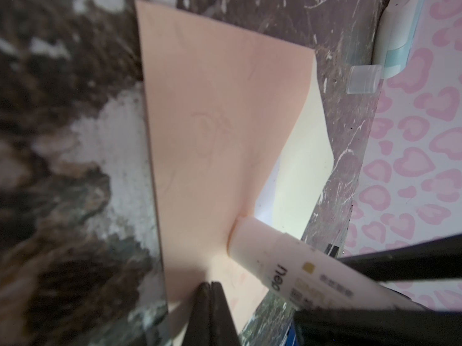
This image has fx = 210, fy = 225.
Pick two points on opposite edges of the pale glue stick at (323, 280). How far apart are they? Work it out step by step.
True span ≈ 2.1 cm
Opposite edges: (308, 309), (335, 259)
Apparent span = √((335 − 308)² + (309 − 259)²) = 57 px
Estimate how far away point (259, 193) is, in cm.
11.5
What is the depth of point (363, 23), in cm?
21.7
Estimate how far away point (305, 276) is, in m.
0.081
